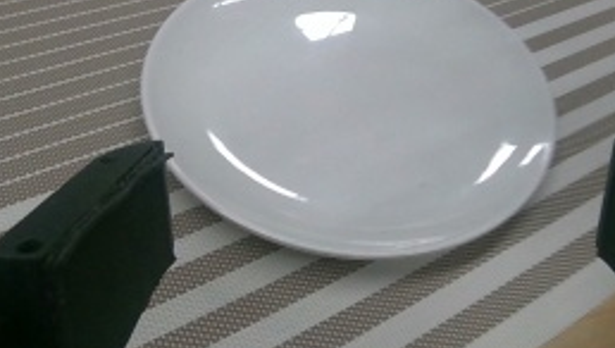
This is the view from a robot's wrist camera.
Can you tell me which is farther away, the surface at (139, 270) or the surface at (356, 41)?

the surface at (356, 41)

Can you tell me which is farther away, the surface at (77, 165) or the surface at (146, 3)?

the surface at (146, 3)

Can you tell me which is farther away, the surface at (258, 96) or the surface at (544, 308)?

the surface at (258, 96)

